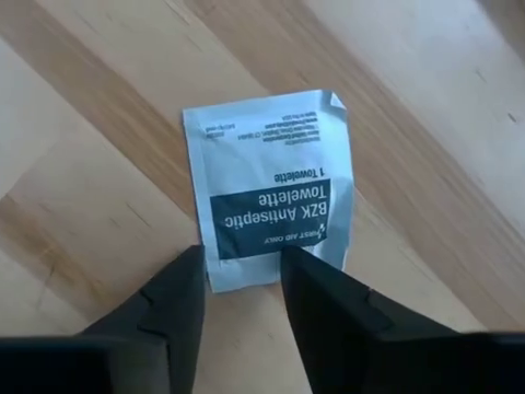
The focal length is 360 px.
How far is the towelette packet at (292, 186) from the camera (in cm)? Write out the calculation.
Physical size ≈ 4.3 cm
Opposite edges: (195, 202), (353, 177)
Size in pixels = √((353 − 195)² + (202 − 177)²) = 160 px
Distance from the camera = focal length × physical size / size in pixels = 360 × 4.3 / 160 = 9.7 cm
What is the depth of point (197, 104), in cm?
8.6
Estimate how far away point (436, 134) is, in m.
0.098
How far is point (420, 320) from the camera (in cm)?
6.2
